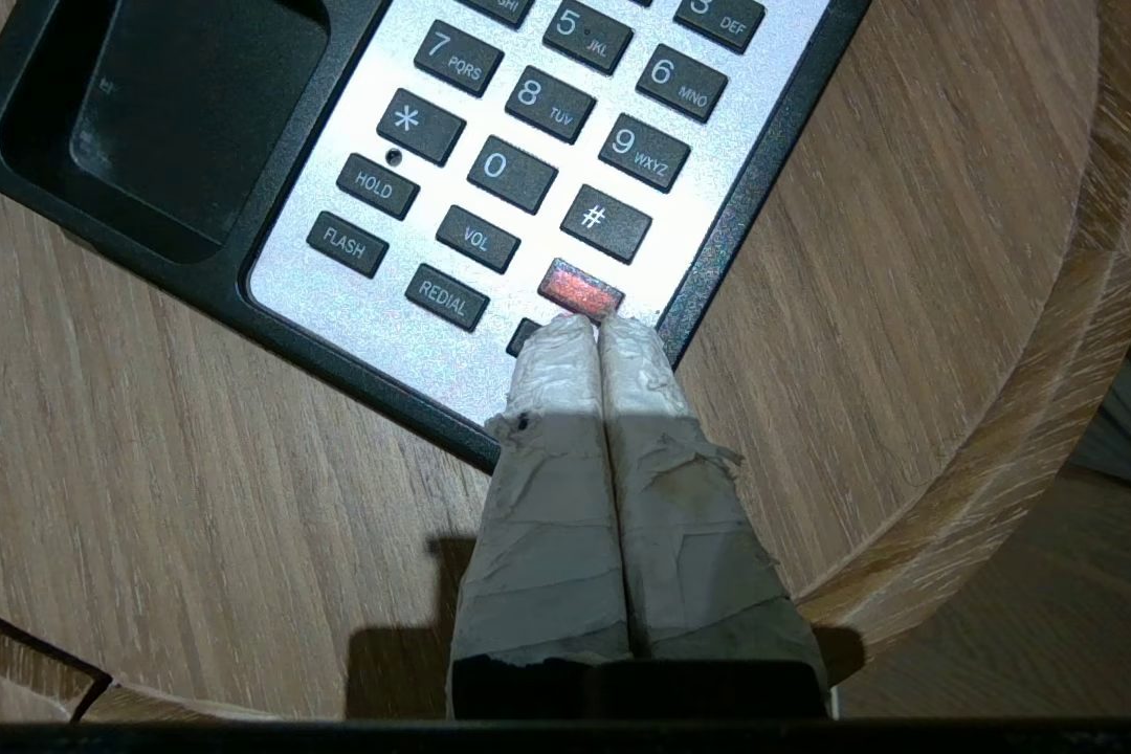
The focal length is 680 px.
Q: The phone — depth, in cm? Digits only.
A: 14.0
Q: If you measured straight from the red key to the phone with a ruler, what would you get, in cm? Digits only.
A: 9.0
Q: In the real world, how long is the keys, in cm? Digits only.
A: 1.5
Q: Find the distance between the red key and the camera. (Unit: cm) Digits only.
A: 12.7
